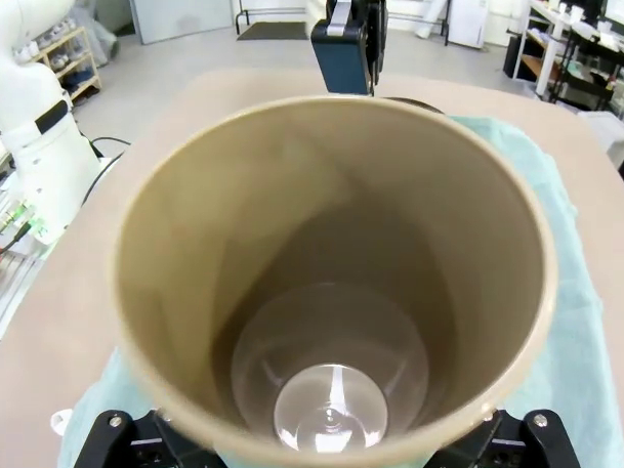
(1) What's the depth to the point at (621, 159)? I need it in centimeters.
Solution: 159.2 centimeters.
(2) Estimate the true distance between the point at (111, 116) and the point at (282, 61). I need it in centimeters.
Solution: 135.0 centimeters.
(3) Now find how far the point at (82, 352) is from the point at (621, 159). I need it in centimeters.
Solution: 244.5 centimeters.
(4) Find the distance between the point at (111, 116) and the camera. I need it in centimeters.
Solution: 228.6 centimeters.
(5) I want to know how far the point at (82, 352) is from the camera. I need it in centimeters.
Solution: 22.2 centimeters.
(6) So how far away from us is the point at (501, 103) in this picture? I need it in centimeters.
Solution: 44.3 centimeters.
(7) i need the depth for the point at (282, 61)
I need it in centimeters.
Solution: 269.0 centimeters.
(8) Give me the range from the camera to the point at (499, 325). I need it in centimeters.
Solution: 8.0 centimeters.
